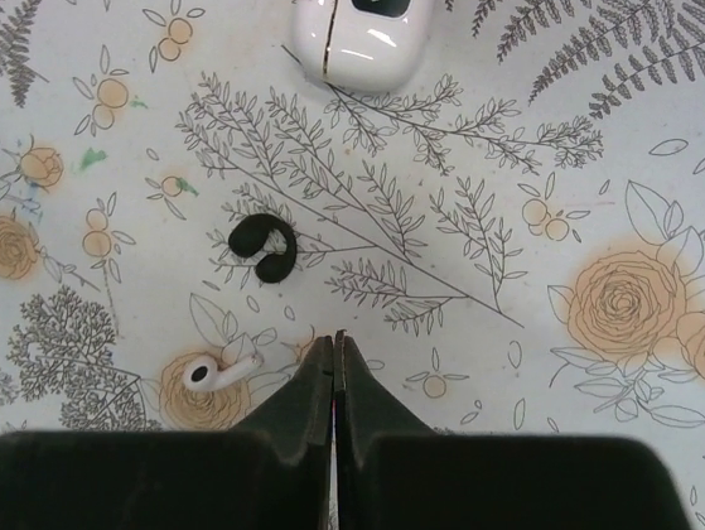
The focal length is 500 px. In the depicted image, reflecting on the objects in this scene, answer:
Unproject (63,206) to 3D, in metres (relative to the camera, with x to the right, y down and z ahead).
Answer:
(-0.121, -0.024, 0.204)

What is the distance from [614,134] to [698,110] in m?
0.028

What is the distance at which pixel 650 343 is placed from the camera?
18.6cm

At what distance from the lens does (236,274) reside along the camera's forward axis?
199 mm

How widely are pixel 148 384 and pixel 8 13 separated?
0.160m

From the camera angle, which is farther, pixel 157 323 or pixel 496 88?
pixel 157 323

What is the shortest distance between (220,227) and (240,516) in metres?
0.176

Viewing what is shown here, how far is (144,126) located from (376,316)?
119 mm

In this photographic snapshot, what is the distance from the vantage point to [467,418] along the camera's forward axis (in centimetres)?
19.7

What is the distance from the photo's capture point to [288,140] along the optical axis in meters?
0.190

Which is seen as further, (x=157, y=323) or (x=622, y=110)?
(x=157, y=323)

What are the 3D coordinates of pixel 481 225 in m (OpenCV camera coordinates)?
(0.048, -0.015, 0.187)

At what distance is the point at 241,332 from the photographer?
20.2 centimetres

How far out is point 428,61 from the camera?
0.596 feet

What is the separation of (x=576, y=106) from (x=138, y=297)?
18.5cm

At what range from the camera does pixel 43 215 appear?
20.5 centimetres

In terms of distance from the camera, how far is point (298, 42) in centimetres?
17.0

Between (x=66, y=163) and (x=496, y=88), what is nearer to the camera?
(x=496, y=88)

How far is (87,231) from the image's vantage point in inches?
8.03

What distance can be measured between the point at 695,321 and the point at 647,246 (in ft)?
0.109

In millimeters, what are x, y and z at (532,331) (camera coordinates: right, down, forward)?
(69, 25, 190)
